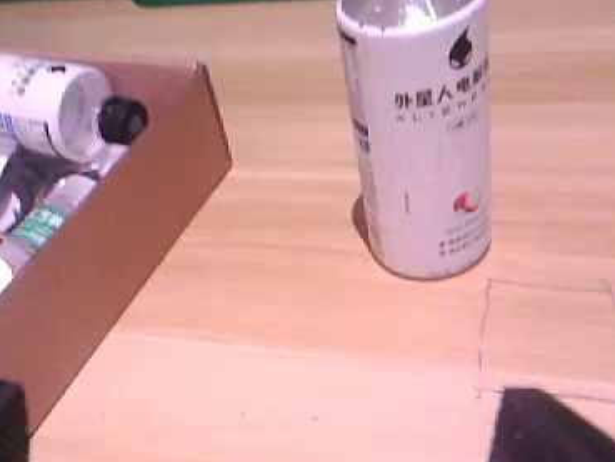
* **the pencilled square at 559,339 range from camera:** 39.8 cm.
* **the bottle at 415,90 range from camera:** 36.1 cm.
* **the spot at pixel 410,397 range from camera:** 38.6 cm.
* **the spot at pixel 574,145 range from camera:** 50.8 cm.
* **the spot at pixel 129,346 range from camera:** 44.3 cm.
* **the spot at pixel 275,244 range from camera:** 48.5 cm.
